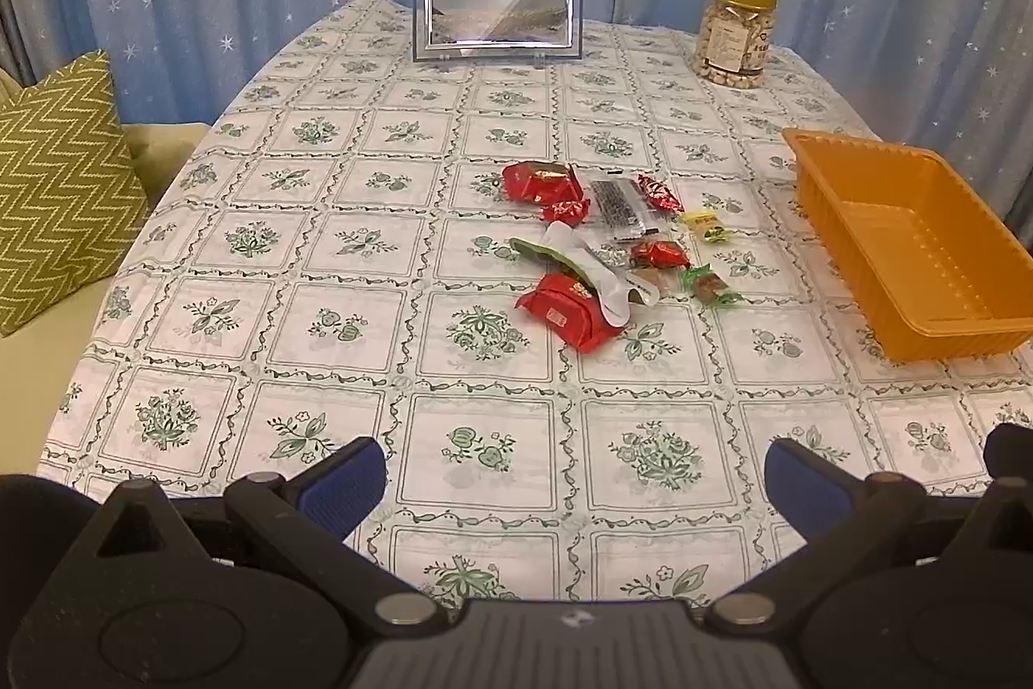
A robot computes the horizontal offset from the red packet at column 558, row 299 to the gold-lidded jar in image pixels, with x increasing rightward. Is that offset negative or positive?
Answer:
Positive.
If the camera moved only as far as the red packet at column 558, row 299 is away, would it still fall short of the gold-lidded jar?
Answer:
Yes.
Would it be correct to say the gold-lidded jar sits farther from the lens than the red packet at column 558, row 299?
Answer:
Yes.
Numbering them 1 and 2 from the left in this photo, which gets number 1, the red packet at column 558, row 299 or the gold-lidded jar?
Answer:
The red packet.
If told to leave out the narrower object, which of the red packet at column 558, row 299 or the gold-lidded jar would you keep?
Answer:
The gold-lidded jar.
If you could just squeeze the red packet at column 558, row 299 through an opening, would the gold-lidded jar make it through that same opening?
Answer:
No.
